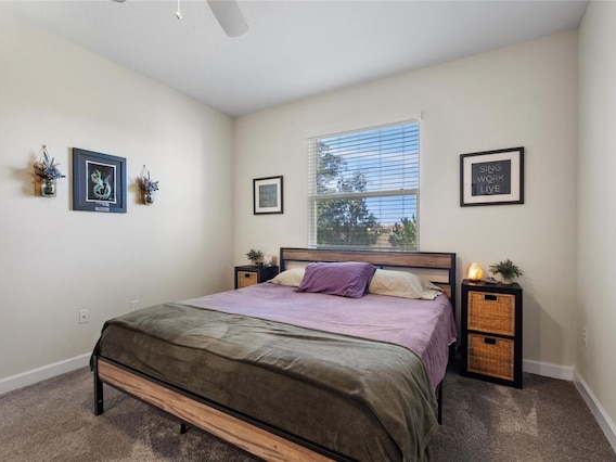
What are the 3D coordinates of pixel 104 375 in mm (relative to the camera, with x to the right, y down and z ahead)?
(-1301, 925, 1922)

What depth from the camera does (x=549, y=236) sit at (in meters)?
2.50

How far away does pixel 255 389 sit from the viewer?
1.27 m

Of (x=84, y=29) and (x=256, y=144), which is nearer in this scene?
(x=84, y=29)

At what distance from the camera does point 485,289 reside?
7.76 feet

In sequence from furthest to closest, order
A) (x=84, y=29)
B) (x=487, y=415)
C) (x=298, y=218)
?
(x=298, y=218) → (x=84, y=29) → (x=487, y=415)

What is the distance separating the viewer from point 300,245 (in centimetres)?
374

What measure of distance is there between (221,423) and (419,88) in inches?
127

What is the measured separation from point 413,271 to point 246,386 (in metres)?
2.17

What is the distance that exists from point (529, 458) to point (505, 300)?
3.43ft

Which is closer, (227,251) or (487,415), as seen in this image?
(487,415)

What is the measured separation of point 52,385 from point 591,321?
4.01m

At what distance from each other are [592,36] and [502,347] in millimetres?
2319

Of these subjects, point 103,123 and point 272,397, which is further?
point 103,123

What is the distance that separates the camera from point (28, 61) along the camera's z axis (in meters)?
2.37

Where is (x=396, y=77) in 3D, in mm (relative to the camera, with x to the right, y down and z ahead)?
(919, -1600, 3131)

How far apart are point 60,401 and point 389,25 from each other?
3710 millimetres

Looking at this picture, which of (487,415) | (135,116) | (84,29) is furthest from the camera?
(135,116)

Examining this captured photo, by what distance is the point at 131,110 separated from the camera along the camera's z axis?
306cm

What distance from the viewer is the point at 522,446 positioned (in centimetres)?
165

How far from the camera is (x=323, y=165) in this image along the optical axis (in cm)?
365

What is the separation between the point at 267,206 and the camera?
3.99 metres

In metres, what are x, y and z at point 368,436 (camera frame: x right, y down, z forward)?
(0.20, 0.69, 1.01)
